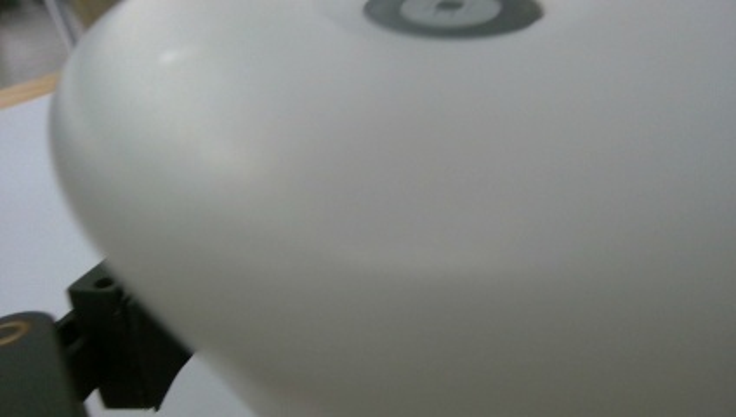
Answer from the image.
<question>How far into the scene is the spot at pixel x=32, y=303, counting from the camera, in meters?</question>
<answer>The spot at pixel x=32, y=303 sits about 0.162 meters away.</answer>
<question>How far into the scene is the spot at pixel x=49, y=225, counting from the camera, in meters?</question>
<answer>The spot at pixel x=49, y=225 sits about 0.192 meters away.</answer>
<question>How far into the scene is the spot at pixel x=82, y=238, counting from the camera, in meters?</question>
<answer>The spot at pixel x=82, y=238 sits about 0.185 meters away.</answer>
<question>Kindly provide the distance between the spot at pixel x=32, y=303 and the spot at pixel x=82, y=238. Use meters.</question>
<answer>They're about 0.035 meters apart.</answer>
